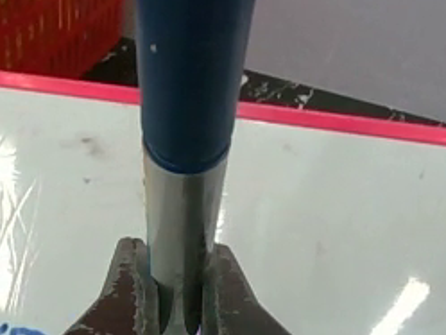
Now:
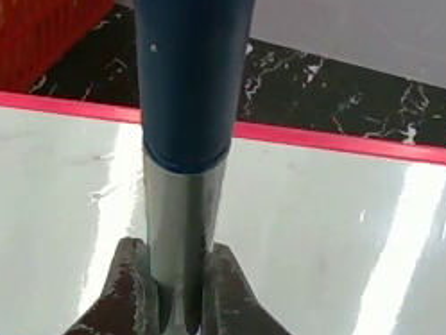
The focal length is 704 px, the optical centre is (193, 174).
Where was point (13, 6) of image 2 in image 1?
[30, 41]
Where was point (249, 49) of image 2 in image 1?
[245, 79]
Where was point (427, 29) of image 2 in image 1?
[407, 63]
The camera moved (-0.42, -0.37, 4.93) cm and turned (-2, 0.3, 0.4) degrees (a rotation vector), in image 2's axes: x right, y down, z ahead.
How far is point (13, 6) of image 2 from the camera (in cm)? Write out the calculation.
Same point in image 1: (30, 41)
Lens distortion: small
Without the rotation = (30, 41) rotated by (2, -0.3, -0.4) degrees = (24, 16)
Parallax in x = 24 - 13 = 11 px
Pixels from centre = 24 - 193 = -169 px
Depth = (focal length * move right - pixels from centre * move ahead) / parallax = (704 * (-0.42) - (-169) * 4.93) / 11 = (-295.68 - (-833.17)) / 11 = 537.49 / 11 = 48.9 cm
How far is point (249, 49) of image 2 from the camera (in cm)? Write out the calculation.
Same point in image 1: (245, 79)
Lens distortion: small
Without the rotation = (245, 79) rotated by (2, -0.3, -0.4) degrees = (241, 54)
Parallax in x = 241 - 249 = -8 px, too small to triangulate
Estimated depth ~ 62.8 cm
